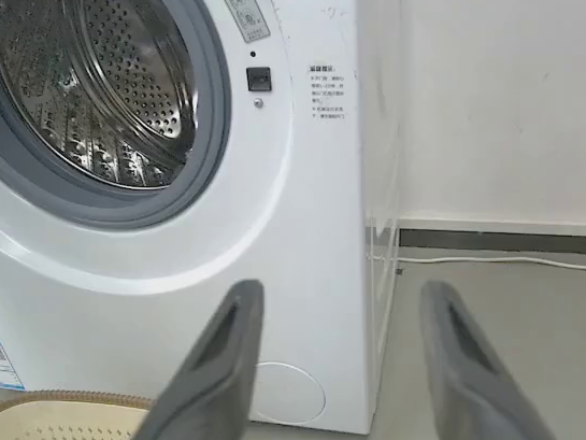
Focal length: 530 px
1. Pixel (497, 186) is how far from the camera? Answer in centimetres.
Roughly 102.2 centimetres from the viewpoint.
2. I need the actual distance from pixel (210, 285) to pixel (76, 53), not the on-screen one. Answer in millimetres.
My estimate is 394 millimetres.
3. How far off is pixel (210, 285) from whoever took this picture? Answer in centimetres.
60.7 centimetres or so.
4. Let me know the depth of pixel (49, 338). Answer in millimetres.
That's 728 millimetres.
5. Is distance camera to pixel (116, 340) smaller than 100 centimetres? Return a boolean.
True
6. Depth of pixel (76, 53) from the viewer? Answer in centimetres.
Around 76.1 centimetres.
